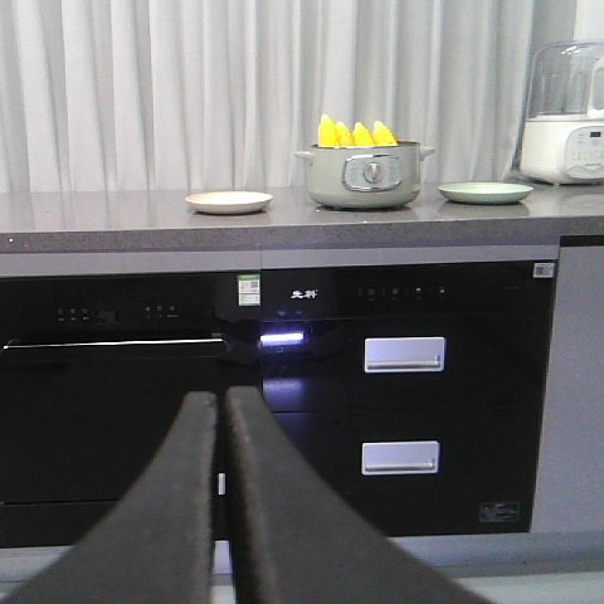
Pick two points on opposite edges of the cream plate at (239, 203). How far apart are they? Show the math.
Actual size: about 17.3 cm
Endpoints: (188, 203), (268, 203)
Apparent size = 268 - 188 = 80 px
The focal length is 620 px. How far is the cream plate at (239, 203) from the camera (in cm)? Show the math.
Distance from the camera = focal length * actual size / apparent size = 620 * 17.3 / 80 = 134.1 cm
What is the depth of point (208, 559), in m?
0.07
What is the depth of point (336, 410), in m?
1.31
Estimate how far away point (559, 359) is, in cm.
128.1
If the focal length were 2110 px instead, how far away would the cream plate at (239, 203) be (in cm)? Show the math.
Distance from the camera = focal length * actual size / apparent size = 2110 * 17.3 / 80 = 456.3 cm
